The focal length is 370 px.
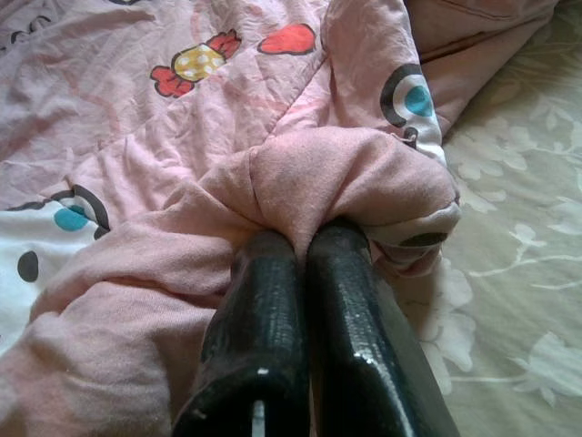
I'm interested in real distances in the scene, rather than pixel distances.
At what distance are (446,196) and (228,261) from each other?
6.8 centimetres

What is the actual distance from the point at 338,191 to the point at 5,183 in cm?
36.6

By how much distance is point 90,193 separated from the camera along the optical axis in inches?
11.83

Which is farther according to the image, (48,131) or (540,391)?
(48,131)

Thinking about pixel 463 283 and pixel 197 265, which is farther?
pixel 463 283

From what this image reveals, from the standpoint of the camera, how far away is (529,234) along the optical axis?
0.288m

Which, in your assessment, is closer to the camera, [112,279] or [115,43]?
[112,279]

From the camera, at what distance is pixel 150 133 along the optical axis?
33.3 cm

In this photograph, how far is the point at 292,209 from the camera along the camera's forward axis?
0.284ft

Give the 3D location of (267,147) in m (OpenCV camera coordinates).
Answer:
(-0.006, -0.019, 0.104)

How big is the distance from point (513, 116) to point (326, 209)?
0.345 meters

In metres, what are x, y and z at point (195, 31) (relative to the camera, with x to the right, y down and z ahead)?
(-0.113, -0.221, 0.433)

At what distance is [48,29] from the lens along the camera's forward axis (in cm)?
41.7

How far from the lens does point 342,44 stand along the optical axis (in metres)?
0.316

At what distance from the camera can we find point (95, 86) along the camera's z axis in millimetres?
395

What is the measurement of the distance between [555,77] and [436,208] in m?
0.374

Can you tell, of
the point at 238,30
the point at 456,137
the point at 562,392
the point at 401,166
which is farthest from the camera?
the point at 238,30

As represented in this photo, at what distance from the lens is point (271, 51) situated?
33.7cm

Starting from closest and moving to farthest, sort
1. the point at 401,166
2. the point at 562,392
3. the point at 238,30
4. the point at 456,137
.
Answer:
the point at 401,166 → the point at 562,392 → the point at 456,137 → the point at 238,30

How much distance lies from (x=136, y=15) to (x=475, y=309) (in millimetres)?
484

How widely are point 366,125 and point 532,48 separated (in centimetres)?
24.6

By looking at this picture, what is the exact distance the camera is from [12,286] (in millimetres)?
241

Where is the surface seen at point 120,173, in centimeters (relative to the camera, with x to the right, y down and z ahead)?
(-14.5, -3.6, 31.1)
